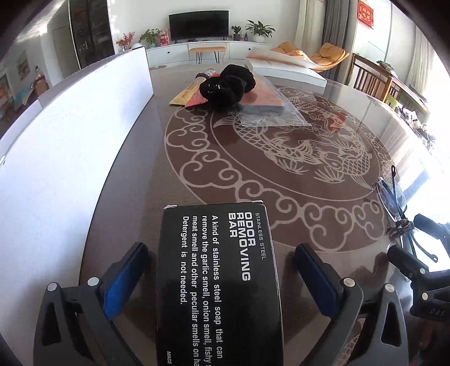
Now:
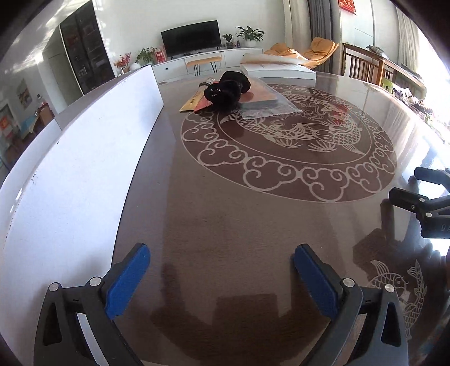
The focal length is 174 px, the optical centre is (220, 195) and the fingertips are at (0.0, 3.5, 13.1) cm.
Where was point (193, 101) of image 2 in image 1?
[186, 94]
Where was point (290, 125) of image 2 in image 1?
[296, 142]
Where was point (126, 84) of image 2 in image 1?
[116, 65]
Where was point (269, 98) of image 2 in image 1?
[275, 104]
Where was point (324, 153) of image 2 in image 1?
[331, 185]
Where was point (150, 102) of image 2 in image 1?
[137, 89]
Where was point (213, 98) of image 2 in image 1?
[209, 96]
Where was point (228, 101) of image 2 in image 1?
[226, 101]
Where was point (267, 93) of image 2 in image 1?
[273, 96]
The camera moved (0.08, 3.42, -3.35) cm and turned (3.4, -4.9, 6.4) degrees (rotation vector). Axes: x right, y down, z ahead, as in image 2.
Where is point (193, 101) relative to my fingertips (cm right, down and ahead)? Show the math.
Same point in image 1: (186, 94)
Lens distortion: large, but it has little effect on this depth
Without the rotation = (186, 94) rotated by (-3.4, 4.9, -6.4) degrees = (192, 112)
Shift in y = 112 − 101 = 11 px
Pixels from centre = 112 − 195 = -83 px
Depth = (focal length × move down − pixels from centre × move ahead) ÷ shift = (174 × 3.42 − (-83) × (-3.35)) ÷ 11 = (595.08 − 278.05) ÷ 11 = 317.03 ÷ 11 = 28.8 cm
Right of the camera ≈ -5.0 cm
Down from the camera ≈ -17.6 cm
From the fingertips = (right, down, depth) − fingertips = (-5.0, -17.6, 28.8) − (0.0, 3.5, 13.1) = (-5.0, -21.1, 15.7) cm
Would the fingertips close on that exact spot? no
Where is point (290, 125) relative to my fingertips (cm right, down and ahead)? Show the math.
Same point in image 1: (296, 142)
Lens distortion: too large to triangulate
Estimated depth ≈ 21.2 cm
Right of the camera ≈ 9.7 cm
Down from the camera ≈ -9.6 cm
From the fingertips = (right, down, depth) − fingertips = (9.7, -9.6, 21.2) − (0.0, 3.5, 13.1) = (9.7, -13.1, 8.1) cm
Would the fingertips close on that exact spot? no
